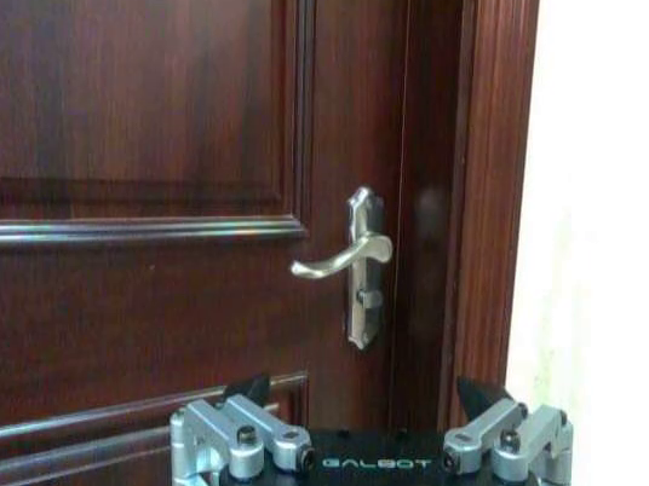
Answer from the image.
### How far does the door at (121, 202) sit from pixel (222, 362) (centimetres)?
16.5 centimetres

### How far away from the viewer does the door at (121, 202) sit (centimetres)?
40.0 centimetres

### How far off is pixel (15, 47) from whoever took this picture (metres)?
0.359 metres

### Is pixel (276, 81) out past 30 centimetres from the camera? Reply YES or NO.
YES

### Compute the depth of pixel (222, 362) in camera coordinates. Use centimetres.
45.4 centimetres

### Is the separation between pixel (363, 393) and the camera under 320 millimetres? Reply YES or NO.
NO

